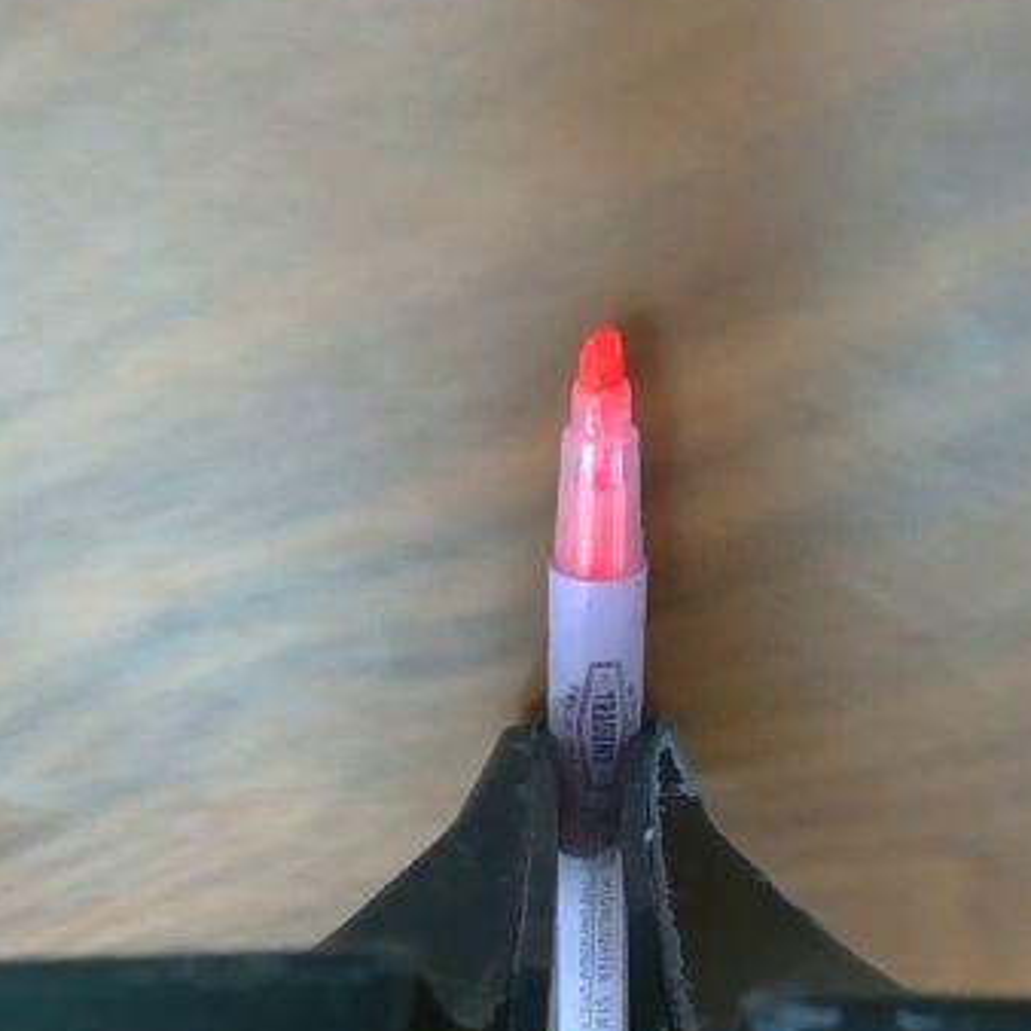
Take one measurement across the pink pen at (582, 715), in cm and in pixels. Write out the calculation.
Actual size ≈ 1.0 cm
Endpoints: (550, 715), (639, 715)
Apparent size = 639 - 550 = 89 px
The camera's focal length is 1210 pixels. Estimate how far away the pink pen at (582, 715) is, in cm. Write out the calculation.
Depth = focal length × actual size / apparent size = 1210 × 1.0 / 89 = 13.6 cm
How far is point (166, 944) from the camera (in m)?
0.173
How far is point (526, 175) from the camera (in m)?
0.123
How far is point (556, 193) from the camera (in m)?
0.124
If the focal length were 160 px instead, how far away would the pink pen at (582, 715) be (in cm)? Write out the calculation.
Depth = focal length × actual size / apparent size = 160 × 1.0 / 89 = 1.8 cm
